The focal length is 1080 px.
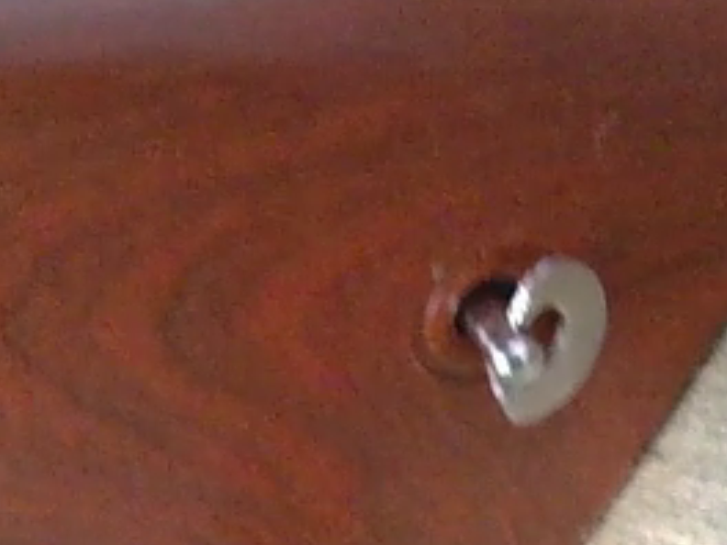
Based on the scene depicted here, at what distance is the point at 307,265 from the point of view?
4.29 inches

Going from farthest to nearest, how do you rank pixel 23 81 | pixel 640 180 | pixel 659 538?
pixel 659 538
pixel 640 180
pixel 23 81

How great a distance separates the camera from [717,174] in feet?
0.40

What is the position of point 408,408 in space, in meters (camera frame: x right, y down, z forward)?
(0.005, 0.016, 0.126)

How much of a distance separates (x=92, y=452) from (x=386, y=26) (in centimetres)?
5.4

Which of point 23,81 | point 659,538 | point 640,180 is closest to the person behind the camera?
point 23,81

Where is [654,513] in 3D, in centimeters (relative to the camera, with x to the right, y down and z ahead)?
(4.1, 3.4, 14.8)

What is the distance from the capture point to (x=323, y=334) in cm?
11.5

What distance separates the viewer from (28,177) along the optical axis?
9.5 cm

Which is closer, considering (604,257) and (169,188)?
(169,188)

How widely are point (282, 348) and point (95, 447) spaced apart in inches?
0.88

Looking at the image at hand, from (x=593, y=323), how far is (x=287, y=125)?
4.5cm

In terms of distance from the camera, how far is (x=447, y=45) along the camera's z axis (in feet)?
0.35

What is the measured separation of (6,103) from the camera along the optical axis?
0.302ft

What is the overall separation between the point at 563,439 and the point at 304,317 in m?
0.04

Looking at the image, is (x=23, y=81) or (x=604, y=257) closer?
(x=23, y=81)

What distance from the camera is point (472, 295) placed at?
0.390ft

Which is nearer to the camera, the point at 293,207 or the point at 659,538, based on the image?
the point at 293,207

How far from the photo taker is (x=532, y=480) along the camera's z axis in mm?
142

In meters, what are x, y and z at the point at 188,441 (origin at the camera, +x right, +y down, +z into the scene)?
(-0.019, 0.019, 0.118)

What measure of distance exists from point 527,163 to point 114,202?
0.04 m

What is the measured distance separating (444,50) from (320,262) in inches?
0.94

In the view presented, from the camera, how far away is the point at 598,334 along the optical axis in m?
0.12
